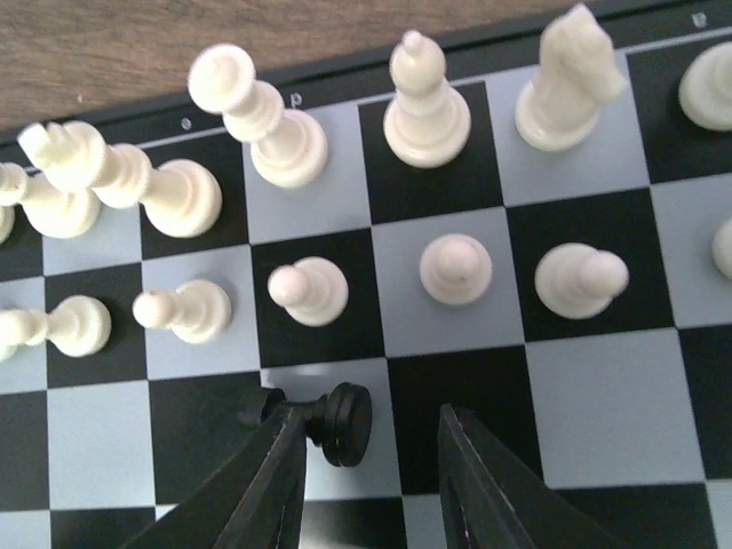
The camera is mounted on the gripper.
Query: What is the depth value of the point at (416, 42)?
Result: Maybe 74 mm.
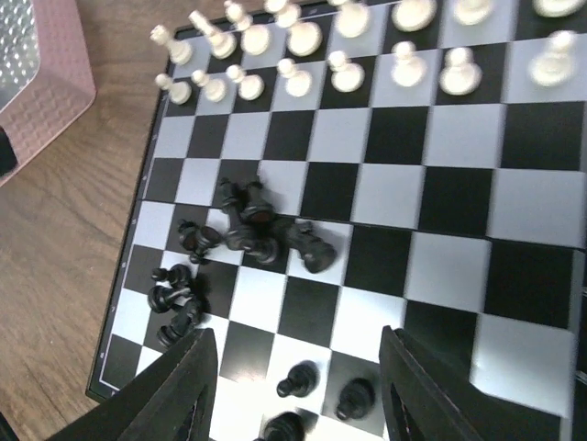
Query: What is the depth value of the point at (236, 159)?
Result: Maybe 227 mm.
